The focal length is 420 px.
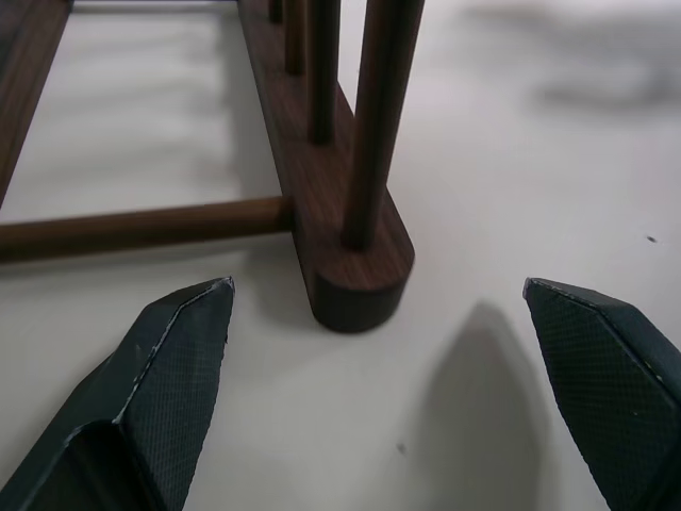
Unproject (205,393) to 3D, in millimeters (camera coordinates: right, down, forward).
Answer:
(-27, 27, 83)

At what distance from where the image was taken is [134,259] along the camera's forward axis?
112 mm

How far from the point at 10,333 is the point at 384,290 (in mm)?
87

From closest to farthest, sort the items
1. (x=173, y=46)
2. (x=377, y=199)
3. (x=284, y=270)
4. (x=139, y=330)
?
(x=139, y=330) < (x=377, y=199) < (x=284, y=270) < (x=173, y=46)

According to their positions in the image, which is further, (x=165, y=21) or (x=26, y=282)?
(x=165, y=21)

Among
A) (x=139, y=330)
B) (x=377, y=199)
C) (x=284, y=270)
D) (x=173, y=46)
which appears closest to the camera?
(x=139, y=330)

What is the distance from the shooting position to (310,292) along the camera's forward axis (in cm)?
10.4

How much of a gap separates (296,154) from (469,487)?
9.1 cm

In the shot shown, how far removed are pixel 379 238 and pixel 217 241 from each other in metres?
0.046

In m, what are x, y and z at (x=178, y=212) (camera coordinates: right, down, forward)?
(-0.044, -0.012, 0.112)

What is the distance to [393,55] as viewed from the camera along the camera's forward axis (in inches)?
2.62

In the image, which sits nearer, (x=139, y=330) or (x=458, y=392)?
(x=139, y=330)

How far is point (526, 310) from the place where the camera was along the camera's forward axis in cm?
11.4

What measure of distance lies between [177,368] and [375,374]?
4.7 cm

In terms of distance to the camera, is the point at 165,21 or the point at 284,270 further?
the point at 165,21

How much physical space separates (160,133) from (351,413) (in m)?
0.118

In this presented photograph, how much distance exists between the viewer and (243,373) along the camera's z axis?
9.6 cm

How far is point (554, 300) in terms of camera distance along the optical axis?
0.285 ft

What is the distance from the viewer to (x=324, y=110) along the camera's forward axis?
4.44 inches

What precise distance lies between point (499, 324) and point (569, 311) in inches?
1.17

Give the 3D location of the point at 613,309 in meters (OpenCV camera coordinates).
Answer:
(0.049, 0.009, 0.073)

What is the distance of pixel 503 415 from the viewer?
9.6cm

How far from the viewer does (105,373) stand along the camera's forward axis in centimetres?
6.1
